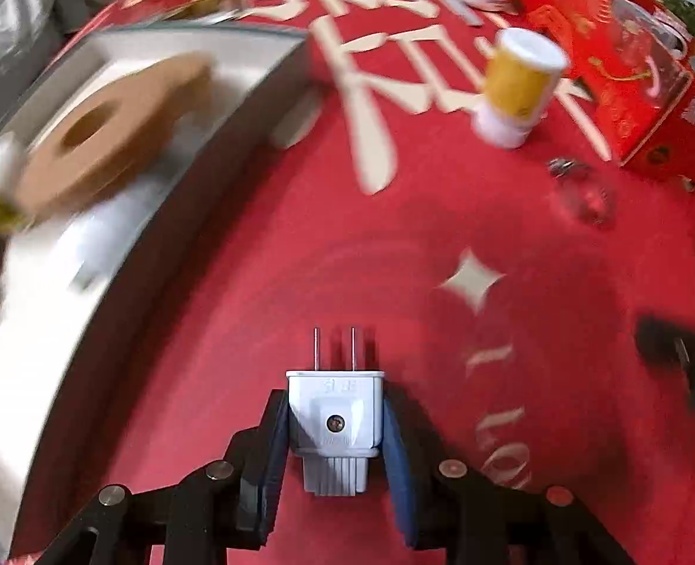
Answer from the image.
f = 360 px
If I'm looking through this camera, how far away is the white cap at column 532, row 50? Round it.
About 11 cm from the camera.
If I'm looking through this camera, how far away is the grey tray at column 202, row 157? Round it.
About 12 cm from the camera.
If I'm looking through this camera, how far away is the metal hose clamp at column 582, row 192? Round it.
About 16 cm from the camera.
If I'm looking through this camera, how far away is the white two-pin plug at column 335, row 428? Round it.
About 10 cm from the camera.
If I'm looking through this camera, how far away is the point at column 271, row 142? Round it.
About 16 cm from the camera.
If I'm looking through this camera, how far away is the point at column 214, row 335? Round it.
About 13 cm from the camera.
